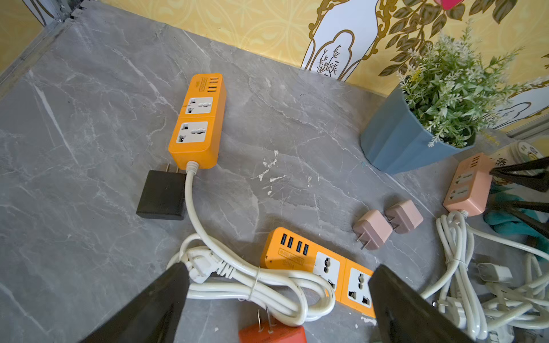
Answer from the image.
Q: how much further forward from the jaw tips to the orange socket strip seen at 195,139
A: ~16.0 cm
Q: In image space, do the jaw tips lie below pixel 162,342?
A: no
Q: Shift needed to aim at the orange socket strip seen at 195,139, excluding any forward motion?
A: left: 9.9 cm / up: 0.9 cm
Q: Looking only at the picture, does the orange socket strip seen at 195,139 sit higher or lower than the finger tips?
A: higher
